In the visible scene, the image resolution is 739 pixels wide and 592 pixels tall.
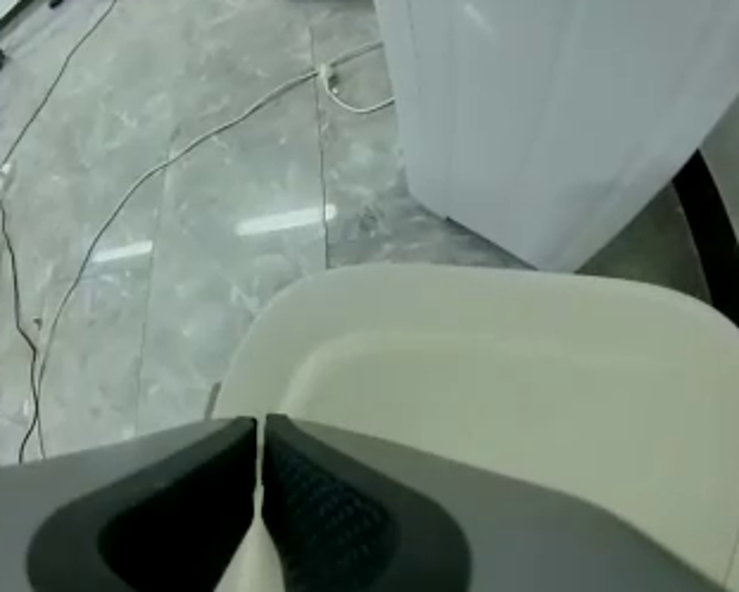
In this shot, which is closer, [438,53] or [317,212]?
[438,53]

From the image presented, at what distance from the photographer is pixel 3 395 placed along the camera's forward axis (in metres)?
0.672

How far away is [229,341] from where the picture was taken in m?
0.613

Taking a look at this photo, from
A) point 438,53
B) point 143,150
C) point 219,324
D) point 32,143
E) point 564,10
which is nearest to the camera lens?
point 564,10

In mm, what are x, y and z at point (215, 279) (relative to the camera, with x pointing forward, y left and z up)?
(644, 292, 27)

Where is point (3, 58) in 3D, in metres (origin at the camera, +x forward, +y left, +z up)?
(1.357, 2.534, 1.680)

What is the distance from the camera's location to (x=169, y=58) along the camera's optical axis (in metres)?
0.842

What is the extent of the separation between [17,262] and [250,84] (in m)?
0.915

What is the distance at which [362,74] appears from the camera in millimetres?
692

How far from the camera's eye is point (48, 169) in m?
0.847

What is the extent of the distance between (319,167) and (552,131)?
461mm

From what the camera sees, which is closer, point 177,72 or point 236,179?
point 236,179

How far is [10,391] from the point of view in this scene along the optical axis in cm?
67.1

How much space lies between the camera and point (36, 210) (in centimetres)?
80.9

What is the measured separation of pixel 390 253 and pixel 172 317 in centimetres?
43.8

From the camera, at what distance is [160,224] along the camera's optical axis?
0.696 meters

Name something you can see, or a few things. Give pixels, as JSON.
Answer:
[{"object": "cream bin lid", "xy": [509, 353]}]

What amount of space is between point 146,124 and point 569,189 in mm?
988
